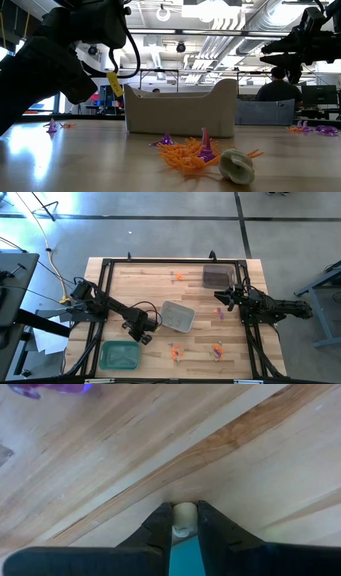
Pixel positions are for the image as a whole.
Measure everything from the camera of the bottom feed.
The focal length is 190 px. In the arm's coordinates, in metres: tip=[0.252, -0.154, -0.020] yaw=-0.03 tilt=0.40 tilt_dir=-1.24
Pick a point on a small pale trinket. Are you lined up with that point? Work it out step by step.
Small pale trinket: at (182, 516)
Where the gripper would land: (184, 510)
Gap right in the picture ≈ -0.002 m
Gap up in the picture ≈ 0.005 m (measured in the arm's xy plane; from this camera angle, the point appears below the landing spot)
Picture right, in the arm's axes = (cos(yaw), sin(yaw)) = (cos(-0.03), sin(-0.03)) = (1.000, -0.030)
Picture up, in the arm's axes = (-sin(yaw), cos(yaw)) = (0.030, 1.000)
Move = gap right × picture right + gap up × picture up = -0.002 × (1.000, -0.030) + 0.005 × (0.030, 1.000) = (-0.002, 0.005) m
New position = tip + move = (0.252, -0.154) + (-0.002, 0.005) = (0.250, -0.149) m
Length of the move = √((-0.002)² + 0.005²) = 0.005 m
Lined up (within 0.02 m)? 0.005 < 0.02, so yes
